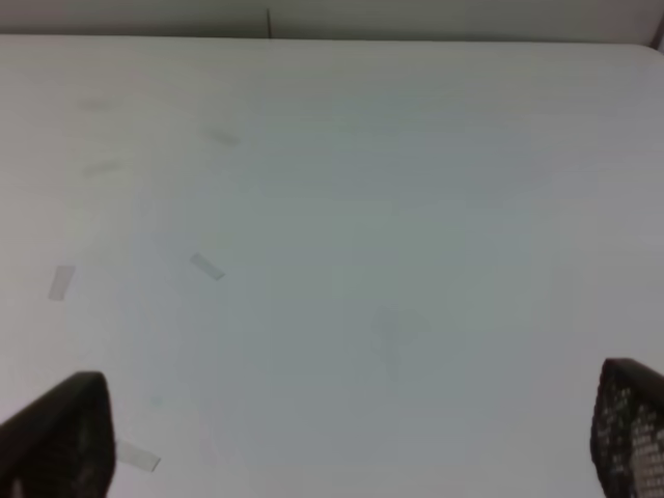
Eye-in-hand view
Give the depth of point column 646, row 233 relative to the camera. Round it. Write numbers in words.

fifty-one centimetres

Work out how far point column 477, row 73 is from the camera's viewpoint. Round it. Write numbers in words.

sixty-five centimetres

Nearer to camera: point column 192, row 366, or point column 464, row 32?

point column 192, row 366

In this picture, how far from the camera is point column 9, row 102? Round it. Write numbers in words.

sixty centimetres

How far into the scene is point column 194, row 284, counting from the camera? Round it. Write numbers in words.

forty-seven centimetres

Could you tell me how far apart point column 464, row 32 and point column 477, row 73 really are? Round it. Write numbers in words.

eight centimetres

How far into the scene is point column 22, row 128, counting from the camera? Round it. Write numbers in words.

fifty-eight centimetres

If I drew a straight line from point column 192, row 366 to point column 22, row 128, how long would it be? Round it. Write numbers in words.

thirty-one centimetres

